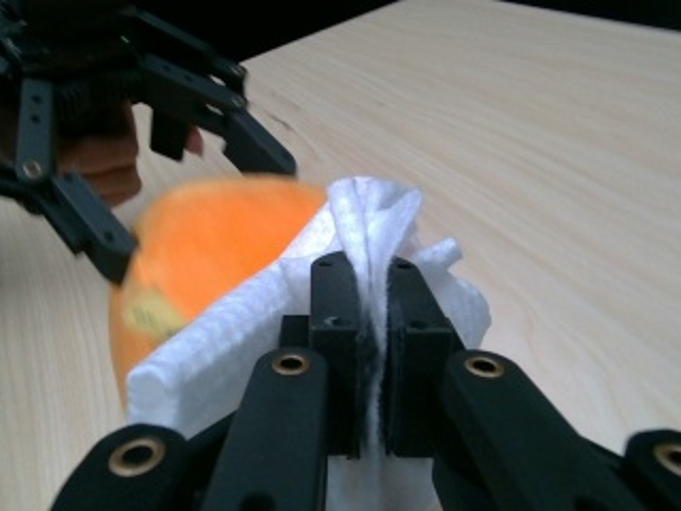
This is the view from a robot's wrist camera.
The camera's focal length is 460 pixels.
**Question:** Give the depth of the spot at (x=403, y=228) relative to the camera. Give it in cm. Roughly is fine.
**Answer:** Approximately 11 centimeters.

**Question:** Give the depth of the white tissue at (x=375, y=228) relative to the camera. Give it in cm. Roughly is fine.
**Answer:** Approximately 10 centimeters.

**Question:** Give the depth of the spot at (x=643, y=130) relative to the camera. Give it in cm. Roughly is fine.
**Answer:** Approximately 33 centimeters.

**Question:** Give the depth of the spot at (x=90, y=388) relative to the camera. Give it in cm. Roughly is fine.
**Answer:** Approximately 23 centimeters.

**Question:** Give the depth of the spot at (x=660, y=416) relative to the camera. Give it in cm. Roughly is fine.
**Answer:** Approximately 19 centimeters.

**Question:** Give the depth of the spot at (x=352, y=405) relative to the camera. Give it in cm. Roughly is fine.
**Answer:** Approximately 7 centimeters.

